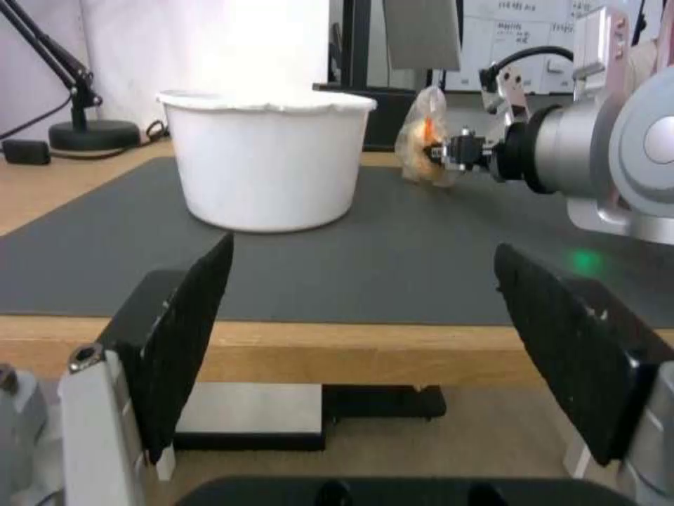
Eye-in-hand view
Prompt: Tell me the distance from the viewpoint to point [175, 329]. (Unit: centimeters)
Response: 9.3 cm

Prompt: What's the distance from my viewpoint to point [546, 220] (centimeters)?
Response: 40.9 cm

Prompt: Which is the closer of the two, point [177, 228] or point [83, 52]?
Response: Point [177, 228]

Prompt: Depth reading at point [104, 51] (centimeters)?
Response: 76.9 cm

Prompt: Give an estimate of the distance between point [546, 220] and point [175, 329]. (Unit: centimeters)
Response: 43.7 cm

